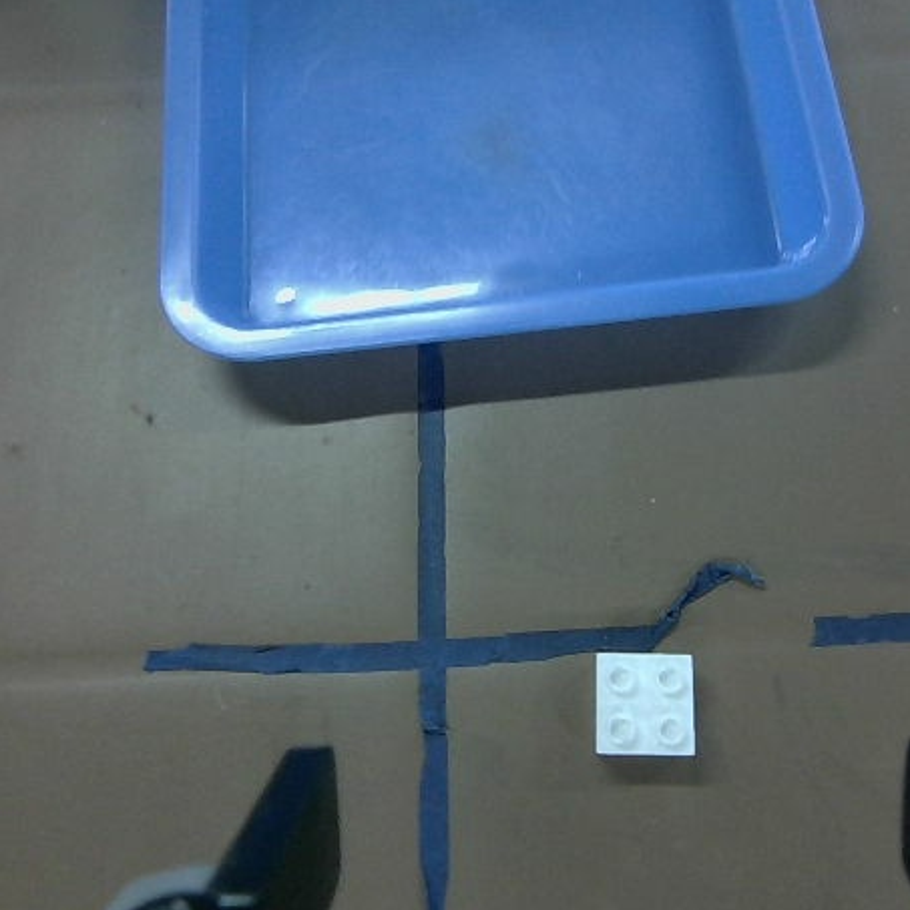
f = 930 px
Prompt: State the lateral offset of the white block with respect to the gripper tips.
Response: Right by 0.8 inches

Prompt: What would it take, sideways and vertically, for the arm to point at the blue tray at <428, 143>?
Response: Left by 2.5 inches; up by 6.0 inches

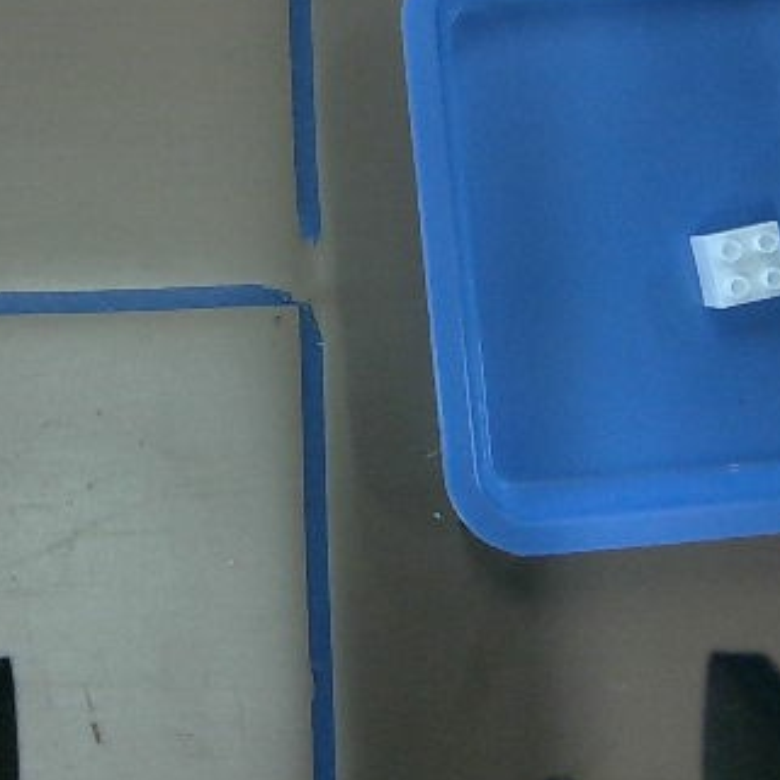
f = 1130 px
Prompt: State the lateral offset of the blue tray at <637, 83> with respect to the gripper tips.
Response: Right by 5.8 inches

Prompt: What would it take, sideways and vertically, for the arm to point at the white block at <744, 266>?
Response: Right by 7.3 inches; up by 0.8 inches

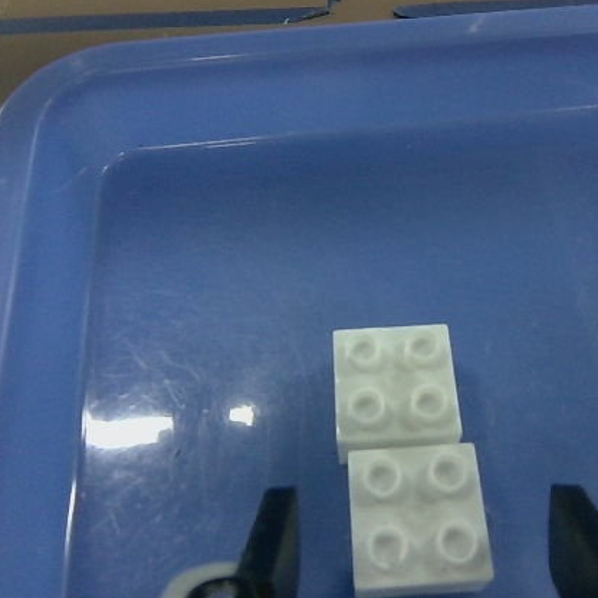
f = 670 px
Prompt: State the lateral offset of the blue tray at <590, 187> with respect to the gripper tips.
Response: Right by 2.7 inches

